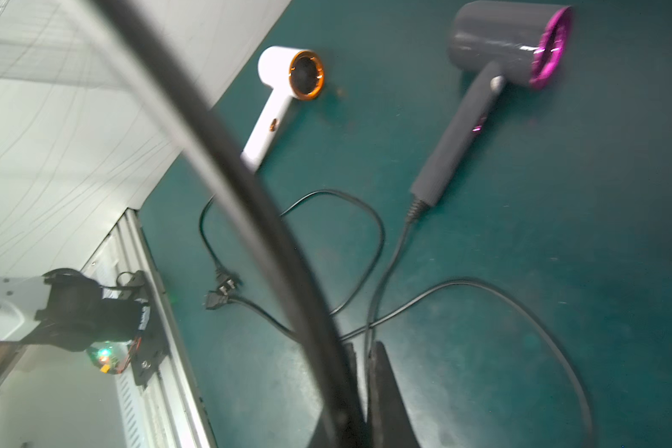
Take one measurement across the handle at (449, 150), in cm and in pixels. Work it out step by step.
Real size ≈ 17.0 cm
Edge pixels: (420, 200), (500, 65)
Size in pixels = √((500 - 420)² + (200 - 65)²) = 157 px
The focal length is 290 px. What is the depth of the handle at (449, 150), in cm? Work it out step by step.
Depth = focal length · real size / size in pixels = 290 · 17.0 / 157 = 31.4 cm
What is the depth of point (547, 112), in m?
0.330
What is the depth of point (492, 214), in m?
0.315
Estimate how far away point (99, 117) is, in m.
0.589
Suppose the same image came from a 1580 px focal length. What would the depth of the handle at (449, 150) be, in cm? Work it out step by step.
Depth = focal length · real size / size in pixels = 1580 · 17.0 / 157 = 171.1 cm
